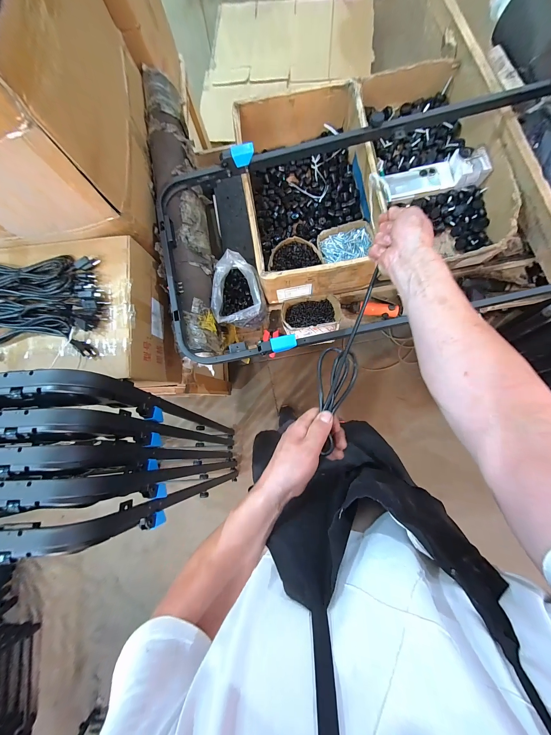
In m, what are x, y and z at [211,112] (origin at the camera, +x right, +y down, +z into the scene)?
(-0.423, -1.689, 1.685)

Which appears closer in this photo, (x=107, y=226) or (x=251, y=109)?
(x=107, y=226)

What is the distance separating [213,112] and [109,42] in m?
1.51

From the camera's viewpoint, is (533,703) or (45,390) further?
(45,390)

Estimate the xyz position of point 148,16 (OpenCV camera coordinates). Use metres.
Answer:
(-0.361, -1.001, 0.726)

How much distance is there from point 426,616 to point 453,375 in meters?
0.24

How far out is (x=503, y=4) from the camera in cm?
73.6

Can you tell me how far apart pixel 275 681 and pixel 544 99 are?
124.7 centimetres

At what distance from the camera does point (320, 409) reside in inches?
15.90

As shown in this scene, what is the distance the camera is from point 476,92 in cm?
70.5

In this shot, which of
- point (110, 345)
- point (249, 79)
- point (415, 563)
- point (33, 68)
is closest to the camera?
point (415, 563)

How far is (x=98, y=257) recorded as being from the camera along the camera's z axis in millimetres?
596

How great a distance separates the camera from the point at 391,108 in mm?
816

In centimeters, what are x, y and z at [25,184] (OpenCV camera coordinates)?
(-46.4, -33.9, 47.1)

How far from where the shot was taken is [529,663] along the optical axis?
0.17 meters

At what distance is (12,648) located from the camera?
1.39 metres

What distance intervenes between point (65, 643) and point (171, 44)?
2.82 meters

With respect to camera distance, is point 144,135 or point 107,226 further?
point 144,135

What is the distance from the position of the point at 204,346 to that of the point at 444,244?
79.2 centimetres

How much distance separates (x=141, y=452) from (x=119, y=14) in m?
1.08

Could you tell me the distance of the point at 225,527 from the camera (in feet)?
1.16

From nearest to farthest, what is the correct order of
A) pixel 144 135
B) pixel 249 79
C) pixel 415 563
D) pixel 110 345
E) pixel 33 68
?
pixel 415 563 → pixel 33 68 → pixel 110 345 → pixel 144 135 → pixel 249 79

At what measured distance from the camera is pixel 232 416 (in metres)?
1.49
